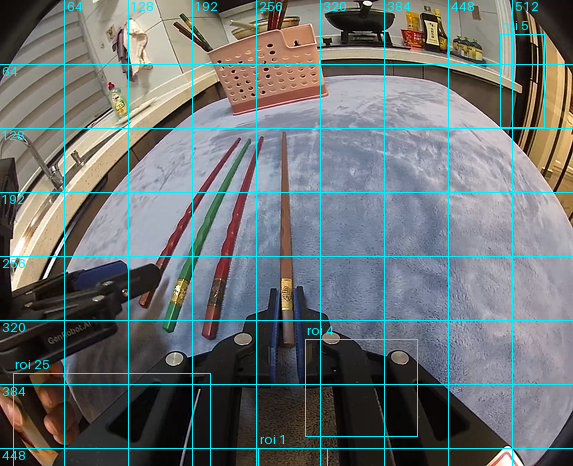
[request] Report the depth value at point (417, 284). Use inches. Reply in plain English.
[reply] From where the picture was taken, point (417, 284) is about 4.3 inches away.
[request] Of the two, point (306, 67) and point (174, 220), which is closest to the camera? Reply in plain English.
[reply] In the depth comparison of point (306, 67) and point (174, 220), the closer one is point (174, 220).
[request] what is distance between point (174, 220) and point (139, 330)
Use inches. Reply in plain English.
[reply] The estimated distance from point (139, 330) to point (174, 220) is 4.4 inches.
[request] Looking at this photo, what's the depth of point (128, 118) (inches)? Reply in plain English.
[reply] In camera coordinates, point (128, 118) has a depth of 21.1 inches.
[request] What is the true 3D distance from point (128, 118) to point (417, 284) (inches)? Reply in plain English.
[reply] The straight-line distance between point (128, 118) and point (417, 284) is 34.9 inches.
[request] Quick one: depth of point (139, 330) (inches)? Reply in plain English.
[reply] Point (139, 330) lies at roughly 5.2 inches from the camera.
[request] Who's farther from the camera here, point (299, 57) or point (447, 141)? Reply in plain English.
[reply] Out of point (299, 57) and point (447, 141), the one further from the camera is point (299, 57).
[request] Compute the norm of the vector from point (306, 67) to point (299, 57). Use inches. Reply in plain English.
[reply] The 3D distance between point (306, 67) and point (299, 57) comes to 0.9 inches.
